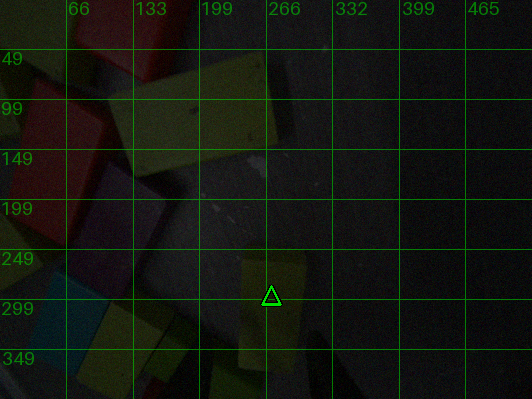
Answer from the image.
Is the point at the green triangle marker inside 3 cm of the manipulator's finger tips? Yes.
